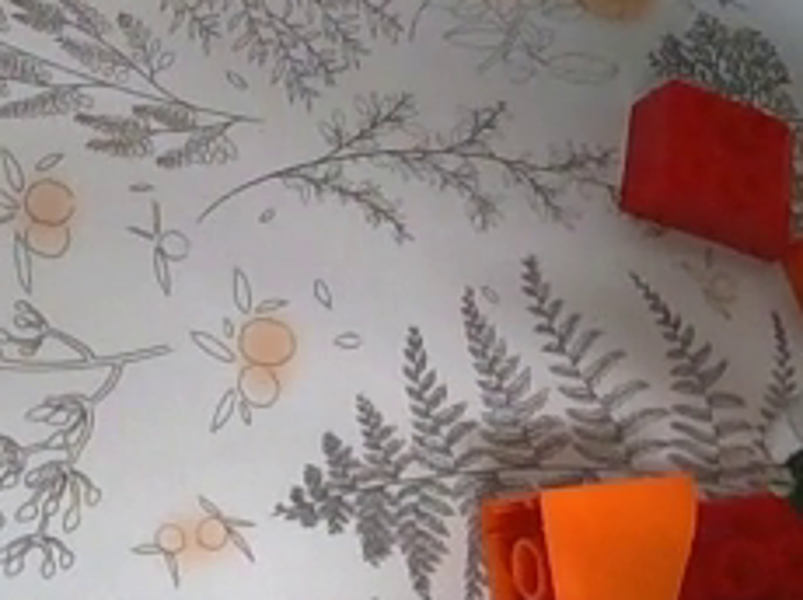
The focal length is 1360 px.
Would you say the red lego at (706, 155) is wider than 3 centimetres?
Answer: Yep.
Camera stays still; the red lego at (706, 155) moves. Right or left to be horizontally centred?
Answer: Left.
